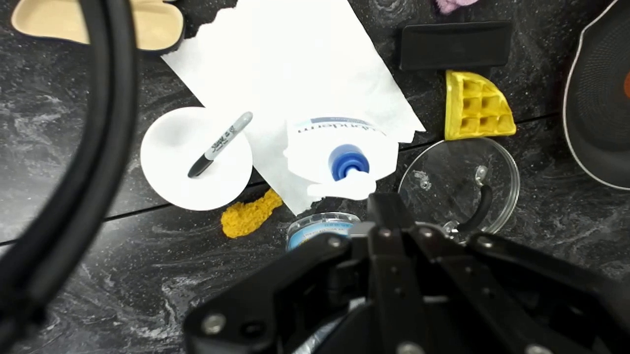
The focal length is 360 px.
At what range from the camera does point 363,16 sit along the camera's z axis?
406 mm

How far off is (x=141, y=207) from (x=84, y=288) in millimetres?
148

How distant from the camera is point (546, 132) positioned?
1.571 ft

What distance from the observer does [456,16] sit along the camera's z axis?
0.41 metres

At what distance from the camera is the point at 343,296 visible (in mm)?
124

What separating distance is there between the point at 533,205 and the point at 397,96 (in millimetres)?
265

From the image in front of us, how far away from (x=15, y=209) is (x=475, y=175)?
0.57 meters

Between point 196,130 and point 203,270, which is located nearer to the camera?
point 196,130

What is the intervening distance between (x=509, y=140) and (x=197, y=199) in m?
0.41

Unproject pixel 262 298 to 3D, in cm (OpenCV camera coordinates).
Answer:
(-1.4, 3.1, 9.3)

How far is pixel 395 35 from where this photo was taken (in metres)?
0.42

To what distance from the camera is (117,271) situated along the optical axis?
480 millimetres

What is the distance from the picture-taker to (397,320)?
7.8 cm

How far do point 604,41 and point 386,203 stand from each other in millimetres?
464

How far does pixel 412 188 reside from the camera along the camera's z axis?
487 mm

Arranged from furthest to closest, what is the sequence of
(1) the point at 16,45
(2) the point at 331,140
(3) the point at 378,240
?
1. (1) the point at 16,45
2. (2) the point at 331,140
3. (3) the point at 378,240

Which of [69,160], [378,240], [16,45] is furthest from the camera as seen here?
[69,160]

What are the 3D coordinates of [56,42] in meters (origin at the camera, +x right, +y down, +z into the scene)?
(-0.276, -0.144, 0.382)

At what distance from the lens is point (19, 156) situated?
419 millimetres

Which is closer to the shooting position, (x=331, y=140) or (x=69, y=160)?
(x=331, y=140)

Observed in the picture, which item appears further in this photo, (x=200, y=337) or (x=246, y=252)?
(x=246, y=252)

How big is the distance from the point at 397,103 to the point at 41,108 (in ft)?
1.34

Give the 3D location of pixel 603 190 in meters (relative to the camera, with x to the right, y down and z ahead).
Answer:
(0.411, 0.018, 0.520)
